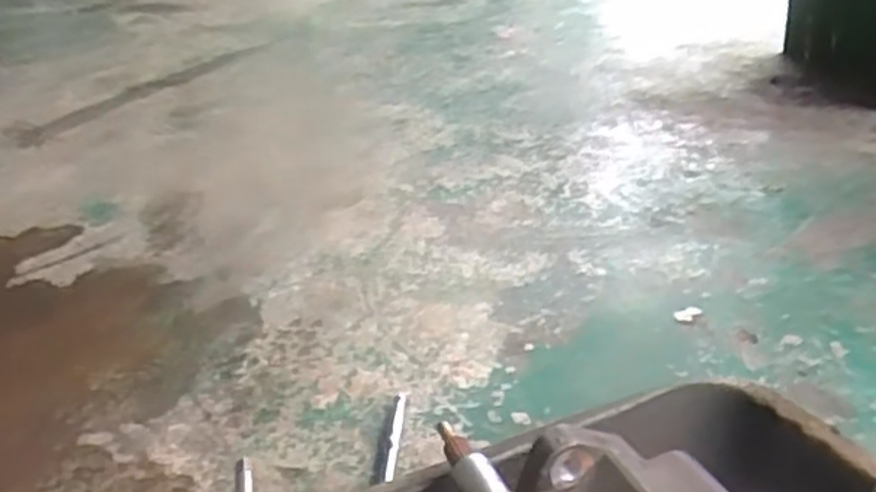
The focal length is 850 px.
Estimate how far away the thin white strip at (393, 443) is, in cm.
79.5
